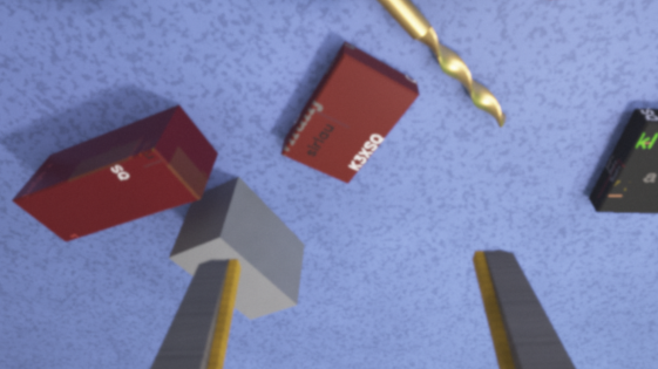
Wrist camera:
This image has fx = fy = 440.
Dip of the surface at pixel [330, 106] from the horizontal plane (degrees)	0
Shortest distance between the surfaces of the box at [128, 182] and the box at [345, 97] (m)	0.03
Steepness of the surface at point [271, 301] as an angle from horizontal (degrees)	0
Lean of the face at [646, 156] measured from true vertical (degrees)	90
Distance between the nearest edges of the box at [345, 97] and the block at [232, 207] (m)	0.03
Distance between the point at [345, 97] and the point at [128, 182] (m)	0.09
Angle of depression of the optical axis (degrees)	47
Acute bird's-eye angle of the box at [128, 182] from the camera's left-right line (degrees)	25
